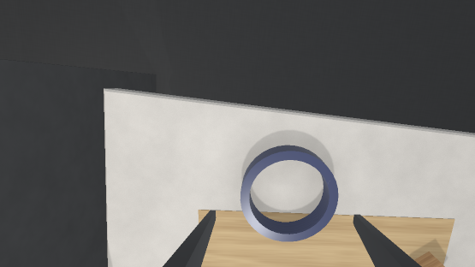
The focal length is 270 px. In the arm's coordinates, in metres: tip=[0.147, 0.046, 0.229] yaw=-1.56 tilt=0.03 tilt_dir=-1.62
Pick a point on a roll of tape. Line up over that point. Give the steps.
Roll of tape: at (301, 224)
Where the gripper would land: (270, 146)
Offset right in the image ≈ 0.034 m
Offset up in the image ≈ -0.079 m
Image right, in the arm's axes = (cos(yaw), sin(yaw)) = (cos(-1.56), sin(-1.56)) = (0.011, -1.000)
Image up, in the arm's axes = (-sin(yaw), cos(yaw)) = (1.000, 0.011)
Move = offset right × image right + offset up × image up = 0.034 × (0.011, -1.000) + (-0.079) × (1.000, 0.011) = (-0.079, -0.035) m
Target = tip + move = (0.147, 0.046) + (-0.079, -0.035) = (0.068, 0.011) m
Distance to move = √((-0.079)² + (-0.035)²) = 0.086 m
Lined up before the move (within 0.02 m)? 0.086 ≥ 0.02, so no
